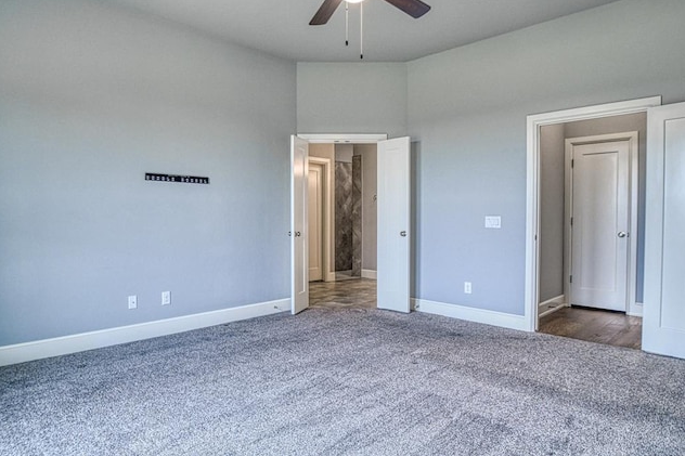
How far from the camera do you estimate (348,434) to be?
219 centimetres

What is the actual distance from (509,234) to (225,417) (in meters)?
3.40

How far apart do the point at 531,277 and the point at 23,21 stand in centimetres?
517

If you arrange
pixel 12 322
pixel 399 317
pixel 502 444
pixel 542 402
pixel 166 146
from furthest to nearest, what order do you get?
pixel 399 317
pixel 166 146
pixel 12 322
pixel 542 402
pixel 502 444

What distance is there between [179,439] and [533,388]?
2.29m

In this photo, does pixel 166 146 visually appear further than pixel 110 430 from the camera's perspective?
Yes

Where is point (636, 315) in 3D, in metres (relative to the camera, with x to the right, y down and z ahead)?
(3.60, 1.08, 4.93)

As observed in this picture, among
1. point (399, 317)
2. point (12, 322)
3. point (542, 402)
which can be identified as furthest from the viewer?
point (399, 317)

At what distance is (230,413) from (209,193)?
2.62 meters

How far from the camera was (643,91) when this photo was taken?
11.7ft

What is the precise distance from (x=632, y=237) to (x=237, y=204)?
191 inches

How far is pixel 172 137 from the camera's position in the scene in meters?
4.14

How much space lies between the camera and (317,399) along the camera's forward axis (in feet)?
8.61

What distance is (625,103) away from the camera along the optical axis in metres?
3.65

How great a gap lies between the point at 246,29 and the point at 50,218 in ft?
8.64

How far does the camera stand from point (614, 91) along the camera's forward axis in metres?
3.72

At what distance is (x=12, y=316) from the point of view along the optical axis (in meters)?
3.24

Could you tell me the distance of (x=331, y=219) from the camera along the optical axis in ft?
24.7

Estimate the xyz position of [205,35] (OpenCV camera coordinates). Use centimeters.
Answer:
(-149, -210, 437)

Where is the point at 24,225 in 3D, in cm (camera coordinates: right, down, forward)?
(-258, -2, 327)

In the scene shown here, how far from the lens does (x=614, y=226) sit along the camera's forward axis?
5.22 meters

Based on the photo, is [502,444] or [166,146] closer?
[502,444]
